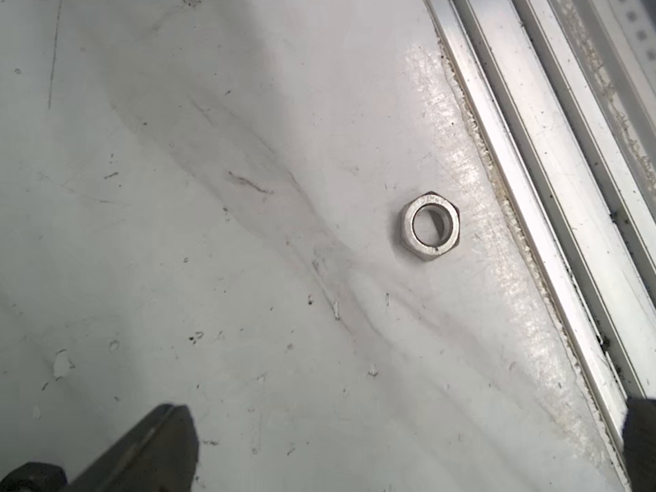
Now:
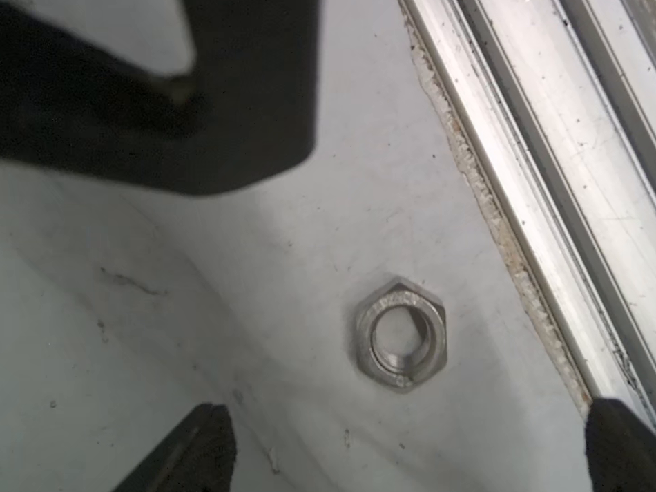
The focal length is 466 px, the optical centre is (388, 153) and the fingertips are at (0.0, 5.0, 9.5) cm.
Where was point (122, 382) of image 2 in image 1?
[236, 249]
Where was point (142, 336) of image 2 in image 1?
[253, 219]
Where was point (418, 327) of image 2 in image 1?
[438, 229]
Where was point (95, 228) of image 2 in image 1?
[228, 146]
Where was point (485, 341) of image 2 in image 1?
[480, 242]
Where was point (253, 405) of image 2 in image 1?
[324, 272]
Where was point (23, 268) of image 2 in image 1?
[175, 167]
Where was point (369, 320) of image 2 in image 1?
[408, 220]
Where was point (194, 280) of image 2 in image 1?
[291, 185]
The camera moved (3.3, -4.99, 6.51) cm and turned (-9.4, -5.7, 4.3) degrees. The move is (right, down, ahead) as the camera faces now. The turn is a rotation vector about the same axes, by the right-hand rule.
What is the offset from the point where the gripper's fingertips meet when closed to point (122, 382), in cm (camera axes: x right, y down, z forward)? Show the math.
Match in image 1: (236, 249)
Lens distortion: small
Corrected for the turn = (236, 249) rotated by (9.4, 5.7, -4.3) degrees = (293, 179)
Parallax in y = 179 − 382 = -203 px
Pixels from centre = 179 − 153 = 26 px
Depth = (focal length × move down − pixels from centre × move ahead) ÷ parallax = (466 × (-4.99) − 26 × 6.51) ÷ (-203) = (-2325.34 − 169.26) ÷ (-203) = -2494.6 ÷ (-203) = 12.3 cm
Right of the camera ≈ -7.1 cm
Down from the camera ≈ 5.7 cm
From the fingertips = (right, down, depth) − fingertips = (-7.1, 5.7, 12.3) − (0.0, 5.0, 9.5) = (-7.1, 0.7, 2.8) cm
If I closed now, would that point be between the fingertips? no
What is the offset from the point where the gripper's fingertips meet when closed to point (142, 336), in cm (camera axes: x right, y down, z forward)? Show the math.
Match in image 1: (253, 219)
Lens distortion: small
Corrected for the turn = (253, 219) rotated by (9.4, 5.7, -4.3) degrees = (306, 149)
Parallax in y = 149 − 336 = -187 px
Pixels from centre = 149 − 153 = -4 px
Depth = (focal length × move down − pixels from centre × move ahead) ÷ parallax = (466 × (-4.99) − (-4) × 6.51) ÷ (-187) = (-2325.34 − (-26.04)) ÷ (-187) = -2299.3 ÷ (-187) = 12.3 cm
Right of the camera ≈ -6.5 cm
Down from the camera ≈ 4.5 cm
From the fingertips = (right, down, depth) − fingertips = (-6.5, 4.5, 12.3) − (0.0, 5.0, 9.5) = (-6.5, -0.5, 2.8) cm
If I closed now, would that point be between the fingertips? no
